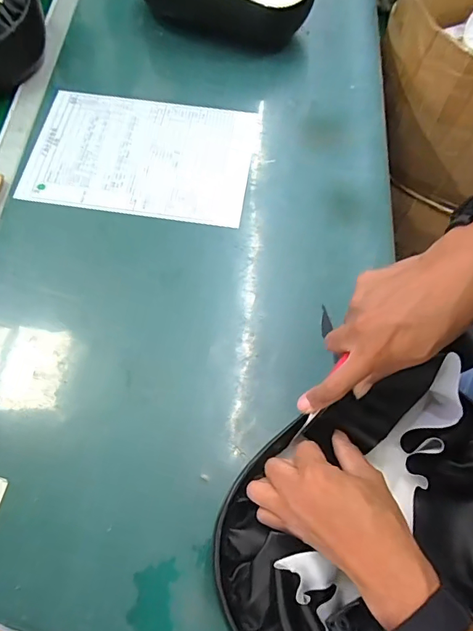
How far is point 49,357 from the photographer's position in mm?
462

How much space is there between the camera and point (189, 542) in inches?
15.00

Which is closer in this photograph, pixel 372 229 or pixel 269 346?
pixel 269 346

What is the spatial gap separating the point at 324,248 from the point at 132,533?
0.400 metres

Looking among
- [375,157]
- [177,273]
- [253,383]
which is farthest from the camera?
[375,157]

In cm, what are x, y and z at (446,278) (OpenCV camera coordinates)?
(13.8, -2.2, 30.3)

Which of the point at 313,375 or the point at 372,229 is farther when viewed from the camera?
the point at 372,229

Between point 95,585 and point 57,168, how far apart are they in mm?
519

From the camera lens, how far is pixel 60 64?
0.736 m

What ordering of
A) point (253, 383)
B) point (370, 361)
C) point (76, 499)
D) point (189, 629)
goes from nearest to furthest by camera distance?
point (370, 361) < point (189, 629) < point (76, 499) < point (253, 383)

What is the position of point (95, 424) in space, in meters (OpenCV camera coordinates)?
(-0.146, 0.113, 0.424)

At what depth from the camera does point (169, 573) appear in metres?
0.367

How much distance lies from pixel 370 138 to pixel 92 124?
0.400m

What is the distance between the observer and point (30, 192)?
0.576m

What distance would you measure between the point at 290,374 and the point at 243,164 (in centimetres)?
30.7

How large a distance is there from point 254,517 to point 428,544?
14.6cm

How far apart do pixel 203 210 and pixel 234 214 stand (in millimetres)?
41

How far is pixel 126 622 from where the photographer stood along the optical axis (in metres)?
0.343

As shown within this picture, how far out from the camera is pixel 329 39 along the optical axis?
78.8 cm

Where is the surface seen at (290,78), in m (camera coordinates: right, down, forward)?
(0.079, -0.352, 0.721)

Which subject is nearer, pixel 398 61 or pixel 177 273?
pixel 177 273

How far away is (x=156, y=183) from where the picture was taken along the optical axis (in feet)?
1.956

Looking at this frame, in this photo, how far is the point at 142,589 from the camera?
0.358m
